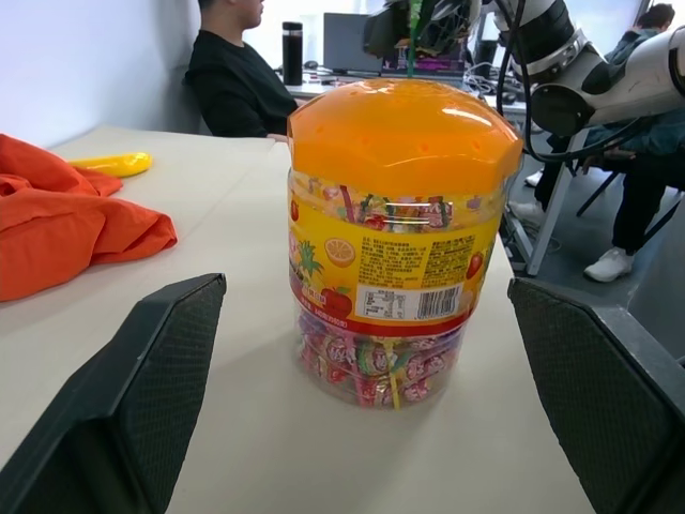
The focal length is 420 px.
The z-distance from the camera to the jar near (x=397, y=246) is eight inches.
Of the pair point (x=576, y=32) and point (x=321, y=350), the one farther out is point (x=576, y=32).
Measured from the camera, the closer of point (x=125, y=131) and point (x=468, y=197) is point (x=468, y=197).
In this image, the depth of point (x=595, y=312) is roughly three inches.
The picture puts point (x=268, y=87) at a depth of forty-seven inches.
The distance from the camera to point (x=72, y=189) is twenty inches.
